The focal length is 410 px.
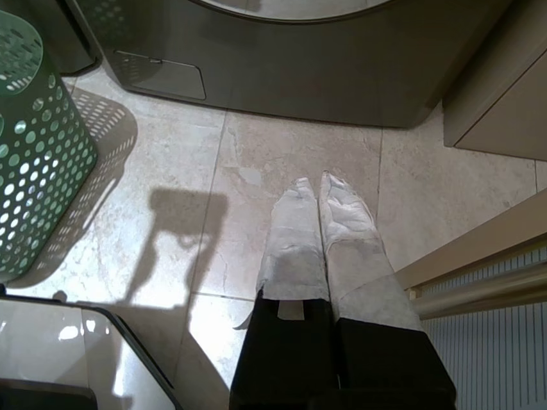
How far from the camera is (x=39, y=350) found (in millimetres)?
494

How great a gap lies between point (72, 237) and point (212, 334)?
32.3 cm

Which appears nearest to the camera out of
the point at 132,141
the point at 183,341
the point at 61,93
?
the point at 61,93

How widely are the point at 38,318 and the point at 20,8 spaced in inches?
21.62

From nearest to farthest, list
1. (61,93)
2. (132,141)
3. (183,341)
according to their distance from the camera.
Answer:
(61,93) → (183,341) → (132,141)

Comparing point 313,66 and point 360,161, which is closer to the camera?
point 313,66

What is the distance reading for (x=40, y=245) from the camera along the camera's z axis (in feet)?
2.46

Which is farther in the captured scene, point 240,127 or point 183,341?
point 240,127

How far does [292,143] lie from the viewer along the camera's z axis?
853mm

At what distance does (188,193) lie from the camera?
0.82 meters

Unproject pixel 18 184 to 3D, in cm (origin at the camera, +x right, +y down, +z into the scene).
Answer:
(-37.2, -3.0, 60.8)

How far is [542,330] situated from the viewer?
13.60 inches

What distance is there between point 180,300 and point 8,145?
1.217ft

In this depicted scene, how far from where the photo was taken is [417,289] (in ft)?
2.08

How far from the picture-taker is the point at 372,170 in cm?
83.6

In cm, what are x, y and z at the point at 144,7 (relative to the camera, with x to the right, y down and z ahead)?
(-19.2, -29.4, 61.9)

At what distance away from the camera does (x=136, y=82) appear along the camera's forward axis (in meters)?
0.83

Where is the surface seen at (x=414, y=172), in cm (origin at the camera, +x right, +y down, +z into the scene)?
(28.6, -6.5, 83.4)

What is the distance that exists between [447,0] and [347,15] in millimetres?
129

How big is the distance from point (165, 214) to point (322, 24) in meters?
0.45

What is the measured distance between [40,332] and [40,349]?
20mm

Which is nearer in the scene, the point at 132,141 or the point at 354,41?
the point at 354,41

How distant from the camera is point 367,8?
1.787 feet
